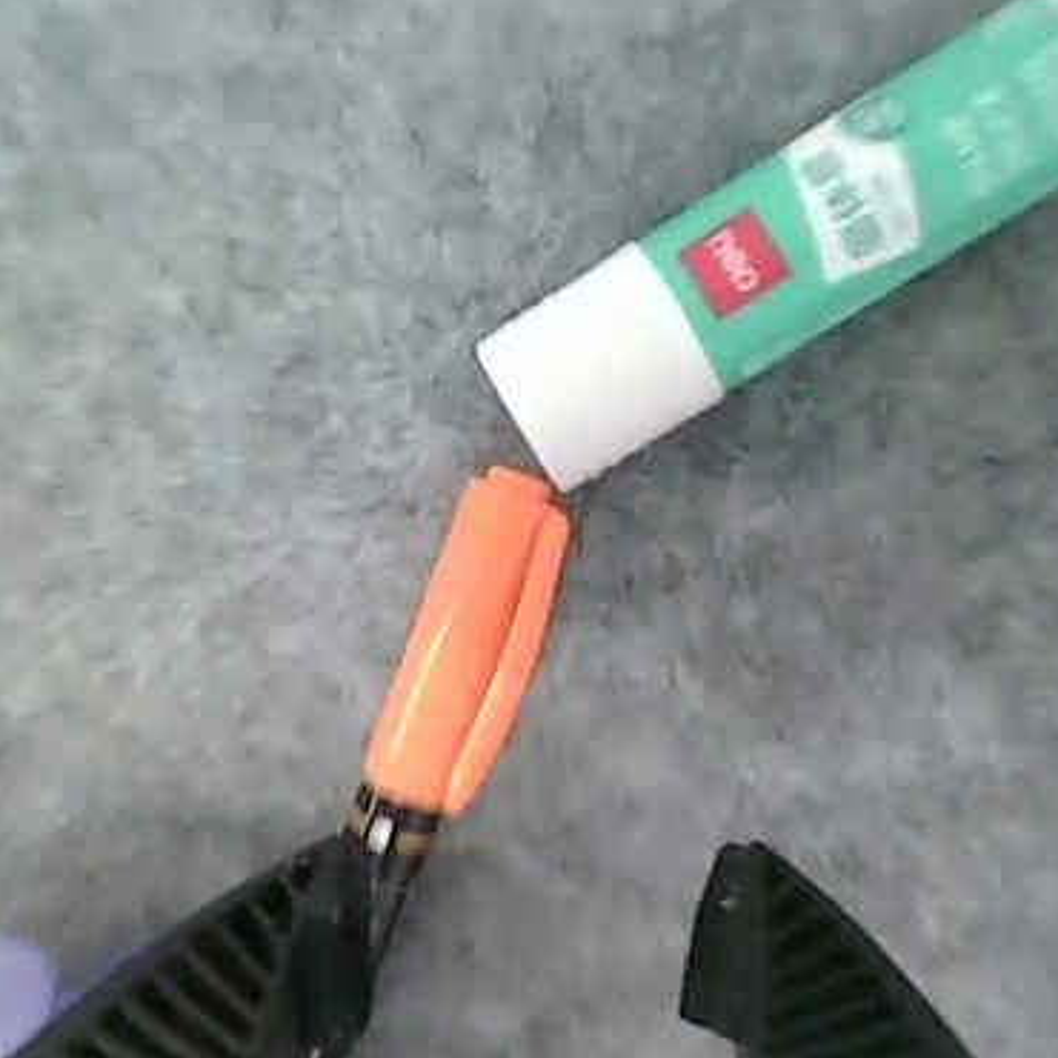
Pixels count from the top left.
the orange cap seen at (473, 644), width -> About 0.6 in.
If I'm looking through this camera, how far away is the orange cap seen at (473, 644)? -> About 6.1 in from the camera.
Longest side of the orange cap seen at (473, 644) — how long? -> My estimate is 1.7 in.
